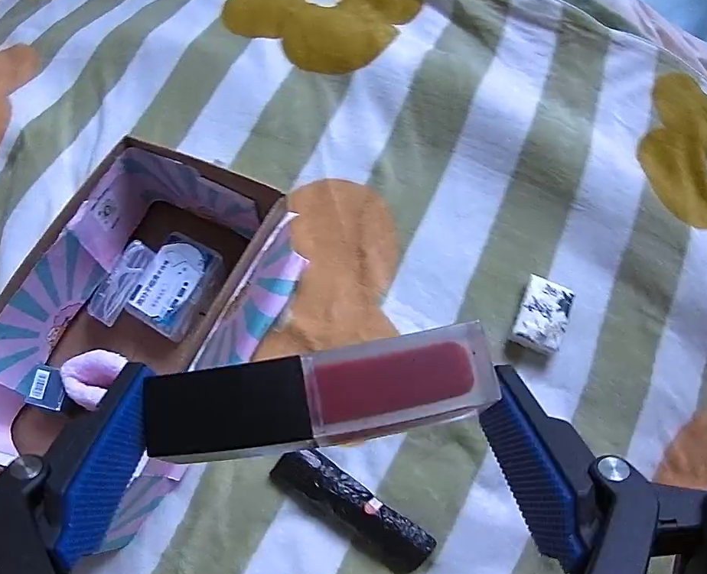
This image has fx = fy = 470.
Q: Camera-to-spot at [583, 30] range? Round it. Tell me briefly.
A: It's roughly 51 centimetres from the lens.
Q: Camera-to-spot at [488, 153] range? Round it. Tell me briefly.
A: It's roughly 46 centimetres from the lens.
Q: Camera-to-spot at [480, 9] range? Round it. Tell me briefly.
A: It's roughly 53 centimetres from the lens.
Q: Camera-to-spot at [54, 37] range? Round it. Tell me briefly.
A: It's roughly 52 centimetres from the lens.
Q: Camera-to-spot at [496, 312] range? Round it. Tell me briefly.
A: It's roughly 42 centimetres from the lens.
